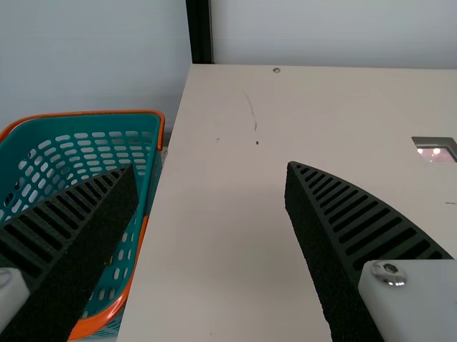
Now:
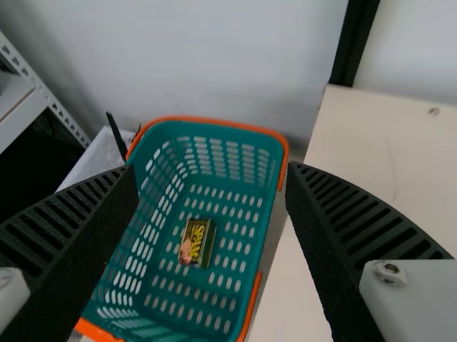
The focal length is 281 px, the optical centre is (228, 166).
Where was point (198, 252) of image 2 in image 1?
hidden
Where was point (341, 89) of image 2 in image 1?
[203, 65]
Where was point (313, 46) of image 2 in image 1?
[172, 35]
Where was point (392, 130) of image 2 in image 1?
[247, 86]
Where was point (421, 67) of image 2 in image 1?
[260, 41]
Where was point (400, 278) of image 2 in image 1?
on the gripper
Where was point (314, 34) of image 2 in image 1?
[170, 22]
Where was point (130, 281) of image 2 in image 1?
hidden
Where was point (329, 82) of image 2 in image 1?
[193, 63]
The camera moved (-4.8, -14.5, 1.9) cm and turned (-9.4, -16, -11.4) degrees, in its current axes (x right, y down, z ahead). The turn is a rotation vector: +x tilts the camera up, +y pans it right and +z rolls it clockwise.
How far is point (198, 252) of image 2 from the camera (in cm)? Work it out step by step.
Same point in image 1: hidden, so can't triangulate
Depth ≈ 54.4 cm
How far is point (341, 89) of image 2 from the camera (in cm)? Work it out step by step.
Same point in image 1: (203, 65)
Lens distortion: small
Corrected for the turn = (203, 65) rotated by (9.4, 16, 11.4) degrees = (311, 11)
Disparity in y = 11 − 89 = -78 px
Pixels from centre = 11 − 166 = -155 px
Depth = (focal length × move down − pixels from centre × move ahead) / disparity = (281 × (-14.5) − (-155) × 1.9) / (-78) = (-4074.5 − (-294.5)) / (-78) = -3780 / (-78) = 48.5 cm
